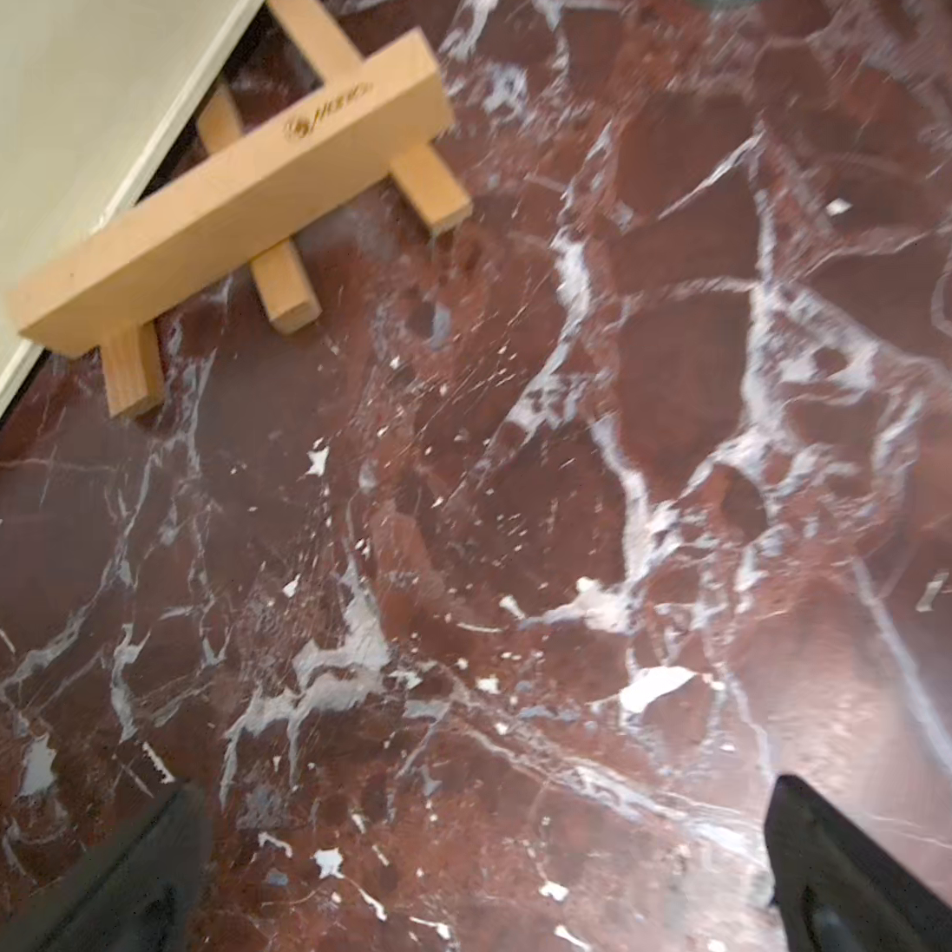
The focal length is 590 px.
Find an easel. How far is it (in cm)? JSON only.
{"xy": [236, 200], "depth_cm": 22.5}
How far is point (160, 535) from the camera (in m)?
0.25
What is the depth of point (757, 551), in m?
0.22
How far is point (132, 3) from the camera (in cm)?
27.1
